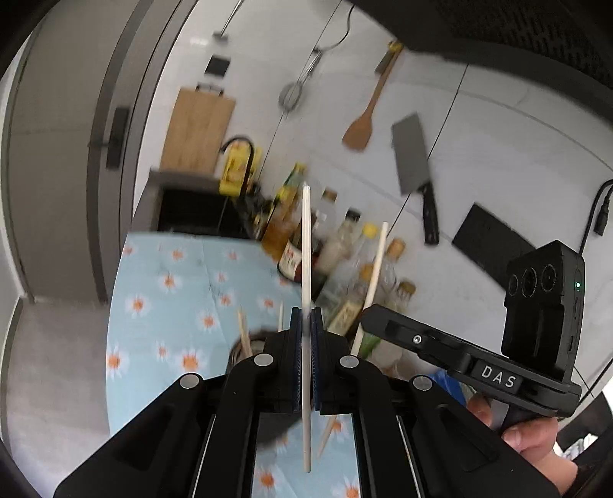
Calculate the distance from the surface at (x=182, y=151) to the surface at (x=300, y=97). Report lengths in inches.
21.6 inches

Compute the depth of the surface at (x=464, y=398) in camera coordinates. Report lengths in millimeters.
285 millimeters

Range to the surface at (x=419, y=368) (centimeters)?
39.6 centimeters

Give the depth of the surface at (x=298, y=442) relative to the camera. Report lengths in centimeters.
27.9 centimeters

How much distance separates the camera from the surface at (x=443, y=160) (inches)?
15.2 inches

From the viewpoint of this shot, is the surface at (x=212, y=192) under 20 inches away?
No

